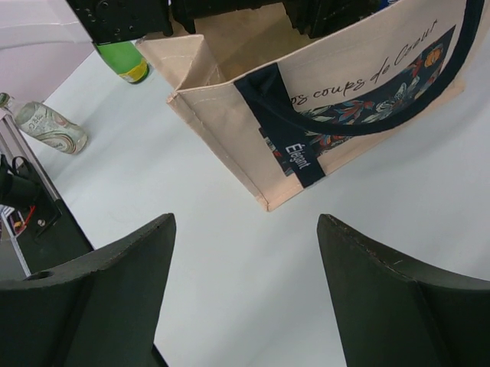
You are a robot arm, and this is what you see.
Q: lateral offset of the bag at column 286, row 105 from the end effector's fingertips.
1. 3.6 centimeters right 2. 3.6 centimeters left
1
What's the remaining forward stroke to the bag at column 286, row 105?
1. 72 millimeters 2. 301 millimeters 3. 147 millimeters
3
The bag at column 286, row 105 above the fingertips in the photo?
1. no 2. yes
2
